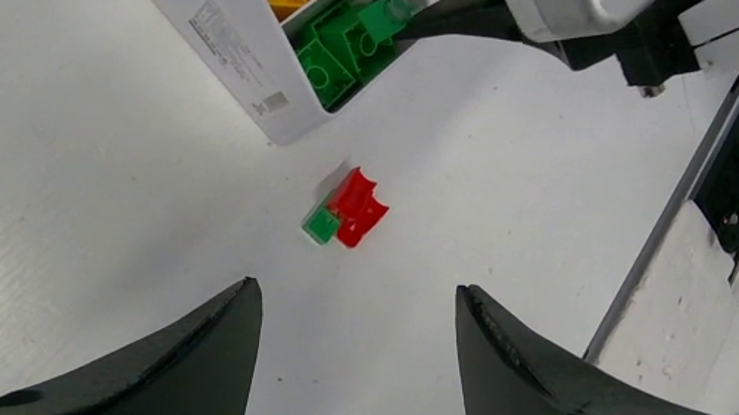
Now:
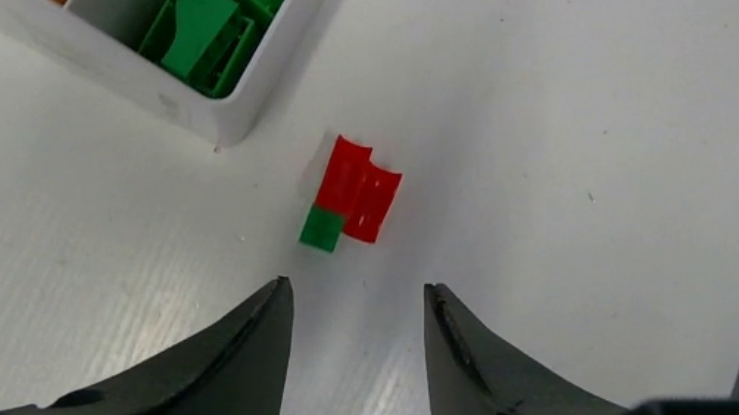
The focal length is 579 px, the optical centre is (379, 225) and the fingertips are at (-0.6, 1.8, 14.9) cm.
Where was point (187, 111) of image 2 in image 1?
[285, 111]
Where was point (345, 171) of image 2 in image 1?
[355, 191]
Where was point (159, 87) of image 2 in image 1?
[287, 88]
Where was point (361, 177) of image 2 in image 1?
[363, 200]
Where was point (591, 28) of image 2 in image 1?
[518, 164]
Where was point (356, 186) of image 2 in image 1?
[359, 204]
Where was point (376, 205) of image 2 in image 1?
[364, 223]
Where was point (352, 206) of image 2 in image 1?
[353, 217]
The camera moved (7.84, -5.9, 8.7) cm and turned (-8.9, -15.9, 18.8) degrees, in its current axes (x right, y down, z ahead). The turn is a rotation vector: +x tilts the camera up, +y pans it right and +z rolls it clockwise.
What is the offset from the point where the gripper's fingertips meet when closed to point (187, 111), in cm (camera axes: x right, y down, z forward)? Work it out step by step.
Match in image 1: (285, 111)
Lens distortion: small
Without the rotation = (285, 111) rotated by (8.9, 15.9, -18.8) degrees = (396, 29)
Shift in x = 396 - 187 = 209 px
Pixels from centre = 396 - 379 = 17 px
Depth = (focal length · move right - pixels from centre · move ahead) / shift = (579 · 7.84 - 17 · 8.7) / 209 = (4539.36 - 147.9) / 209 = 4391.46 / 209 = 21.0 cm
Right of the camera = (x - centre x) · depth / focal length = (187 - 379) · 21.0 / 579 = -7.0 cm
Down from the camera = (y - centre y) · depth / focal length = (111 - 225) · 21.0 / 579 = -4.1 cm
Offset = (right, down, depth) - fingertips = (-7.0, -4.1, 21.0) - (-0.6, 1.8, 14.9) = (-6.4, -5.9, 6.1) cm
If I closed now, would that point be between the fingertips? no
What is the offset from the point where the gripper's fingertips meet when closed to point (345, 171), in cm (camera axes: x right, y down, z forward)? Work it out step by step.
Match in image 1: (355, 191)
Lens distortion: small
Without the rotation = (355, 191) rotated by (8.9, 15.9, -18.8) degrees = (491, 81)
Shift in x = 491 - 345 = 146 px
Pixels from centre = 491 - 379 = 112 px
Depth = (focal length · move right - pixels from centre · move ahead) / shift = (579 · 7.84 - 112 · 8.7) / 146 = (4539.36 - 974.4) / 146 = 3564.96 / 146 = 24.4 cm
Right of the camera = (x - centre x) · depth / focal length = (345 - 379) · 24.4 / 579 = -1.4 cm
Down from the camera = (y - centre y) · depth / focal length = (171 - 225) · 24.4 / 579 = -2.3 cm
Offset = (right, down, depth) - fingertips = (-1.4, -2.3, 24.4) - (-0.6, 1.8, 14.9) = (-0.8, -4.1, 9.5) cm
If I closed now, would that point be between the fingertips? no
